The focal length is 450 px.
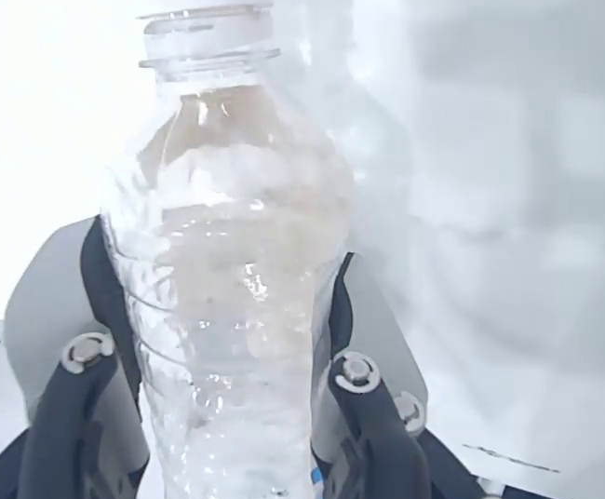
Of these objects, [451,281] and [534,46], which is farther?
[451,281]

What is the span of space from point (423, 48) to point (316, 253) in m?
0.07

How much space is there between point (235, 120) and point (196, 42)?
0.059 feet

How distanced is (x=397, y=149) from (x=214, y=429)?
0.325 feet

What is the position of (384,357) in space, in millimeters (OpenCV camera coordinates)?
(18, 24, 104)

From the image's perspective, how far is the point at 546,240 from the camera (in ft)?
0.47

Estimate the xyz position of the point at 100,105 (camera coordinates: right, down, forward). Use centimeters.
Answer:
(-7.8, -5.6, 16.4)

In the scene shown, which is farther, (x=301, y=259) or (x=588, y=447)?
(x=588, y=447)

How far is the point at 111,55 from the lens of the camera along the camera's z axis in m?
0.15

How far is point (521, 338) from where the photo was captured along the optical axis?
0.16 meters

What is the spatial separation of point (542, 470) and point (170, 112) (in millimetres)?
199

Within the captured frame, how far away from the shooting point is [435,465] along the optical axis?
0.281ft

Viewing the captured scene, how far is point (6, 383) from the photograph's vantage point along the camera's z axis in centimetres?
156.9

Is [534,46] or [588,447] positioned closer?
[534,46]

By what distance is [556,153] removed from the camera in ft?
0.43

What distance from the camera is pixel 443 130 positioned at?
0.14 m

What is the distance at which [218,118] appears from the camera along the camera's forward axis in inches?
3.84

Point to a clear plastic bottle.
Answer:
(225, 207)
